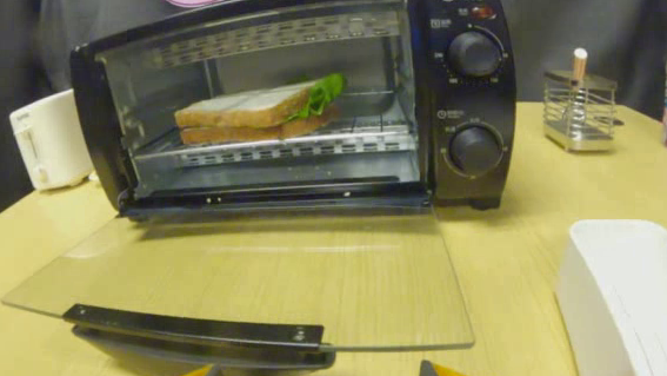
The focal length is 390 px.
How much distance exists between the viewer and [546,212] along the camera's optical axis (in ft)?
0.936

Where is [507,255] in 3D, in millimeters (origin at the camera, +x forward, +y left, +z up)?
(240, -119, -50)

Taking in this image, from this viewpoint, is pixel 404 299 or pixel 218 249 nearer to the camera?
pixel 404 299

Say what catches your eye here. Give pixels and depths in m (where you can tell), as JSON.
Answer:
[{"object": "white toaster", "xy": [49, 140], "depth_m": 0.481}, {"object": "black toaster oven", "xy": [462, 94], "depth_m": 0.245}, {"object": "wire holder", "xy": [580, 111]}, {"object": "sandwich", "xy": [259, 111], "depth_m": 0.294}, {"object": "dark handle", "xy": [198, 332], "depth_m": 0.137}, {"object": "white oblong dish", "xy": [651, 322]}]

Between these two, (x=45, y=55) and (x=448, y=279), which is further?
(x=45, y=55)

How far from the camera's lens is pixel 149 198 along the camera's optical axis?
1.060 feet

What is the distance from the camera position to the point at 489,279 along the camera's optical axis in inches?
8.58

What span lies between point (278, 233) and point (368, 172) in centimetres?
9.4

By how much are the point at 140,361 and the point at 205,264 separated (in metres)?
0.122

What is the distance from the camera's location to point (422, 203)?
276 mm

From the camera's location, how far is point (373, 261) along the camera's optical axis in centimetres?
25.2

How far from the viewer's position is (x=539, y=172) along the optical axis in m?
0.363

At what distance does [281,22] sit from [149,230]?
241mm

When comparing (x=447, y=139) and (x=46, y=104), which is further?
(x=46, y=104)

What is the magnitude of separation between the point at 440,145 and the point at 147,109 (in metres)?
0.274

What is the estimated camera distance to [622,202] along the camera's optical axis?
286 millimetres

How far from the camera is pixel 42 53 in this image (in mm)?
729

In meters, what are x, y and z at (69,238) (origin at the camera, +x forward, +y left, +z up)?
(0.341, 0.282, -0.055)
